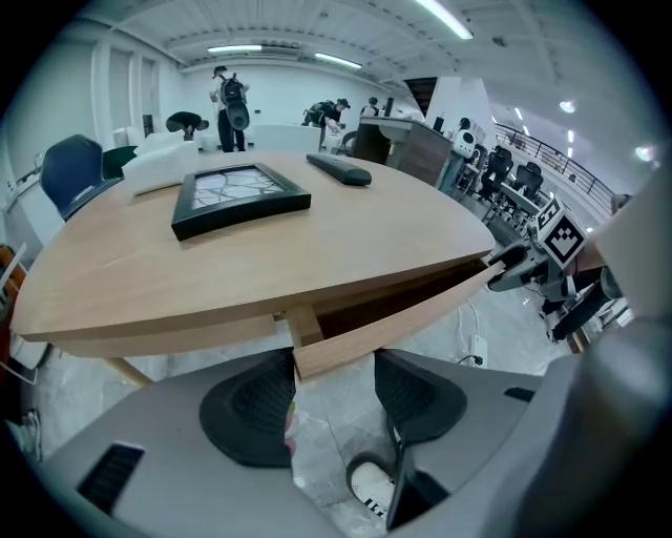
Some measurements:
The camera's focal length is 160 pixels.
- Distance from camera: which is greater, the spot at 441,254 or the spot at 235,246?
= spot at 441,254
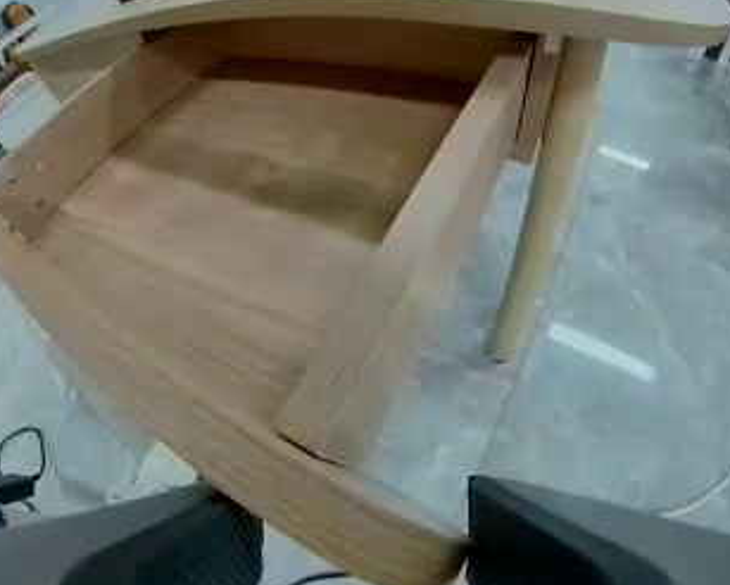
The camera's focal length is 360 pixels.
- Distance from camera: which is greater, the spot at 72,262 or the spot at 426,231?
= spot at 72,262
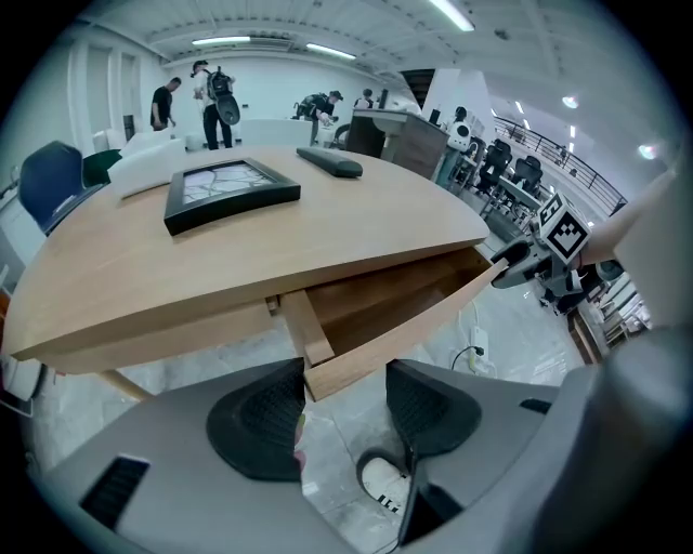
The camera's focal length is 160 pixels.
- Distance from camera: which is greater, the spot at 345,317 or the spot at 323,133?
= spot at 323,133
